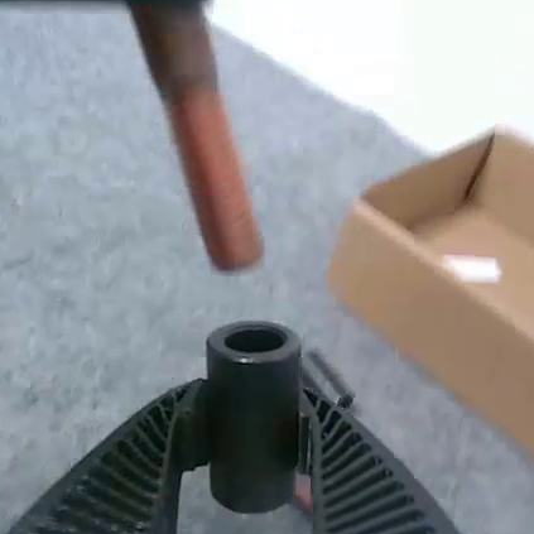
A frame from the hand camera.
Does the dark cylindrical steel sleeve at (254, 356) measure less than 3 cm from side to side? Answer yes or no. Yes.
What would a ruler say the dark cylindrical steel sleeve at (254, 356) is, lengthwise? Approximately 4.2 cm.
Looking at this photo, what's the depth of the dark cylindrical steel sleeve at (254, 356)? Approximately 11.2 cm.
